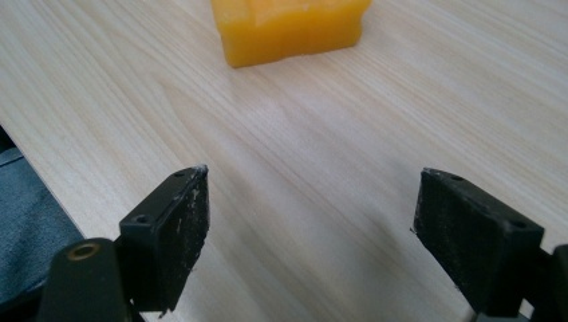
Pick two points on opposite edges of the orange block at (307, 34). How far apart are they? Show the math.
Physical size ≈ 7.0 cm
Opposite edges: (220, 34), (361, 34)
Apparent size = 361 − 220 = 141 px
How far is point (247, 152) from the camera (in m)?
0.133
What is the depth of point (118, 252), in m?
0.064
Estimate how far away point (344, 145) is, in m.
0.134
